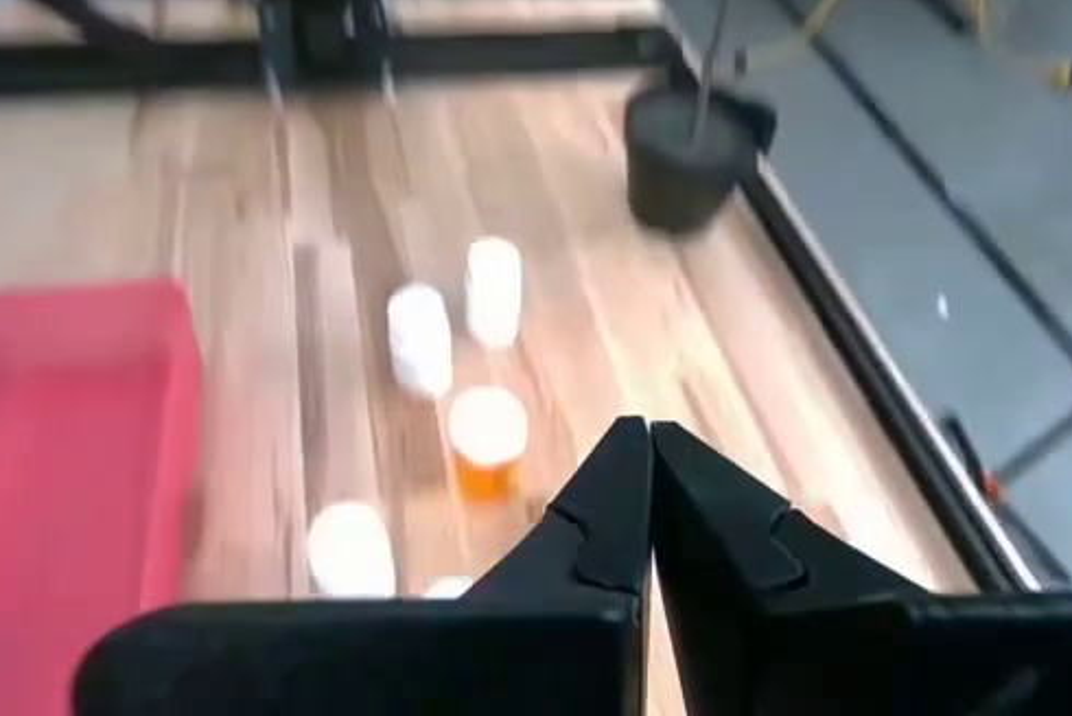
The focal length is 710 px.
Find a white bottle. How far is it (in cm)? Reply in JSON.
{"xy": [493, 257], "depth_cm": 49.2}
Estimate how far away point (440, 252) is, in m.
0.586
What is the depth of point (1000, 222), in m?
2.183
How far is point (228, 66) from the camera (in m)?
0.672
